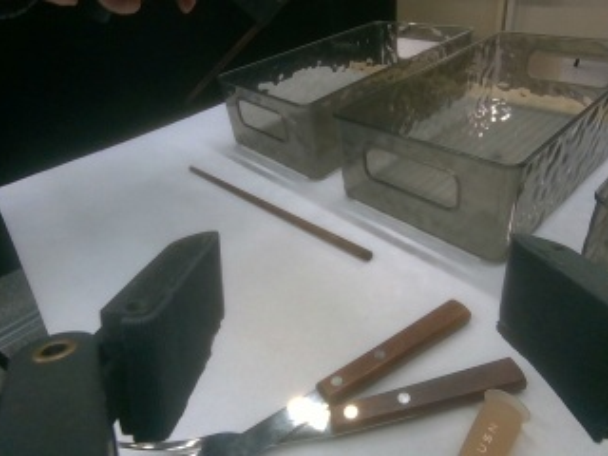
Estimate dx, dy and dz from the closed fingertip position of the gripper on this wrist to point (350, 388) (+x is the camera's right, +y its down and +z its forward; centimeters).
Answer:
(0.9, 7.6, 9.8)

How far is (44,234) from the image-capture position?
0.40 metres

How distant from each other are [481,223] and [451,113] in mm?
213

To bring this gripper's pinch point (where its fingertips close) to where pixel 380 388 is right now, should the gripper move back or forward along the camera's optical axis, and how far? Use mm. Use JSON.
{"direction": "forward", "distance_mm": 104}

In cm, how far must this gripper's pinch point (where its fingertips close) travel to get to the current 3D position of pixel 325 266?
18.9

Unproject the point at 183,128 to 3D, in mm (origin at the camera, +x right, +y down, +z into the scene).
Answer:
(-159, -132, 555)

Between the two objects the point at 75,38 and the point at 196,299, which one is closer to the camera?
the point at 196,299

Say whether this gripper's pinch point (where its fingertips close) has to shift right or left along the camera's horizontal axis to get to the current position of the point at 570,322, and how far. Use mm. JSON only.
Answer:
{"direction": "right", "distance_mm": 36}

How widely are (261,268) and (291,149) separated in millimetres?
140

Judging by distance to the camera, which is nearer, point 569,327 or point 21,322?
point 569,327

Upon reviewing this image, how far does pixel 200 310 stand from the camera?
86 mm

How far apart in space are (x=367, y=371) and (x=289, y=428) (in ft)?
0.16

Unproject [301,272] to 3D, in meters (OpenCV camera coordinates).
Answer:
(-0.002, 0.032, 0.299)

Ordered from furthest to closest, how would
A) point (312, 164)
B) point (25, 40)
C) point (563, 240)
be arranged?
point (25, 40) → point (312, 164) → point (563, 240)

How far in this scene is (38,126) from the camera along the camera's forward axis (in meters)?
1.19

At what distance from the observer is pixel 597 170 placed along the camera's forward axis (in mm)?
335

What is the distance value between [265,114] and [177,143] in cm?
16.2

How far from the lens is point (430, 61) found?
1.409 ft

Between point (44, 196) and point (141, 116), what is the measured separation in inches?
36.17

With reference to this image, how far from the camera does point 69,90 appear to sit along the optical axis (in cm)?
117.8

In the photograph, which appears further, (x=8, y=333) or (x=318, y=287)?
(x=8, y=333)

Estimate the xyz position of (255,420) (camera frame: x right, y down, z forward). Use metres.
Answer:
(-0.025, 0.100, 0.215)

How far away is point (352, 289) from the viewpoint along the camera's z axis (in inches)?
10.90

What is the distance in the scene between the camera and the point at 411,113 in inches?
15.26

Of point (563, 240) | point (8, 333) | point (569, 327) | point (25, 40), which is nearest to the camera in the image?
point (569, 327)

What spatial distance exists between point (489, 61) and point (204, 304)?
1.530ft

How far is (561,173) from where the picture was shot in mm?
277
